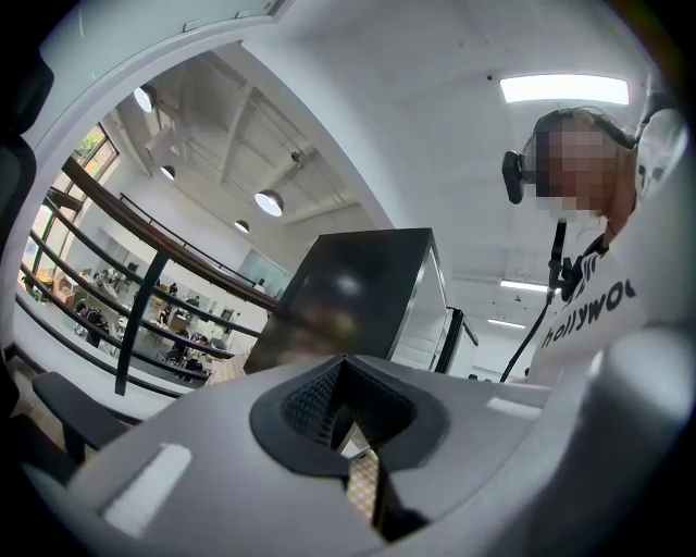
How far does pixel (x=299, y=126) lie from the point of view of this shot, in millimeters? 963 mm.
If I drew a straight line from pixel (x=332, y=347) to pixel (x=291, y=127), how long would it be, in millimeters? About 3595 mm, straight-line.
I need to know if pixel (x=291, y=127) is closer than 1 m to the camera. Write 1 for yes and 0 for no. 0
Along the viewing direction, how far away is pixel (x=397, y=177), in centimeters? Looks like 173.8 cm.
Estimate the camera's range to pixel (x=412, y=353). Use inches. Roughly 20.6 in from the viewpoint.
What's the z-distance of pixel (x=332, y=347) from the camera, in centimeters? Somewhere near 26.8 cm.
